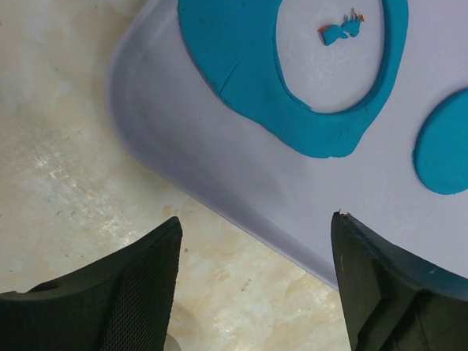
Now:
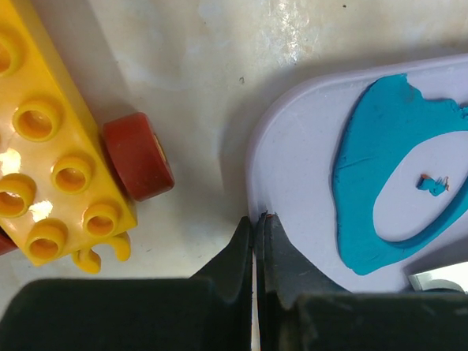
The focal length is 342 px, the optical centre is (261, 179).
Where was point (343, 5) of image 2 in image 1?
out of view
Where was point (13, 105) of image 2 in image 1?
out of view
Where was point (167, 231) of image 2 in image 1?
[8, 193]
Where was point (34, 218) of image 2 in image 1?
out of view
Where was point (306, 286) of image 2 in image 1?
on the gripper
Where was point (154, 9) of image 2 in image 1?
out of view
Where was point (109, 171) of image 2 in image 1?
out of view
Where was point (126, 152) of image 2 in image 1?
out of view
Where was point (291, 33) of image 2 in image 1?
out of view
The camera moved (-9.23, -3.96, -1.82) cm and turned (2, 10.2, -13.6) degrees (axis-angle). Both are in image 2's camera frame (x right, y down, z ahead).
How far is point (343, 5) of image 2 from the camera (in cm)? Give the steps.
In image 1: out of view, so can't triangulate
Depth ≈ 12.4 cm
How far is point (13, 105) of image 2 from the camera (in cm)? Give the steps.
In image 1: out of view, so can't triangulate
Depth ≈ 8.0 cm
